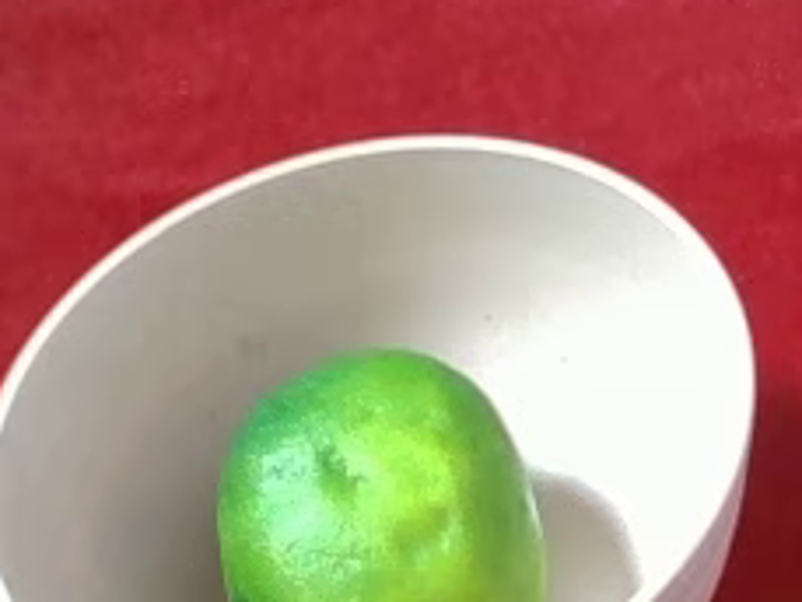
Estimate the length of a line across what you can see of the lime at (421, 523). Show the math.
Actual size ≈ 6.1 cm
Opposite edges: (229, 588), (531, 487)
Size in the image = √((531 − 229)² + (588 − 487)²) = 318 px
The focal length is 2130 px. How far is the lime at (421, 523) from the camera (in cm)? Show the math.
Distance = focal length × actual size / size in the image = 2130 × 6.1 / 318 = 40.9 cm
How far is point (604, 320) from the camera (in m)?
0.457
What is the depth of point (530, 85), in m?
0.560
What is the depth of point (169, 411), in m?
0.451
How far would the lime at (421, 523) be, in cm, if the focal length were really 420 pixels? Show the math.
Distance = focal length × actual size / size in the image = 420 × 6.1 / 318 = 8.1 cm
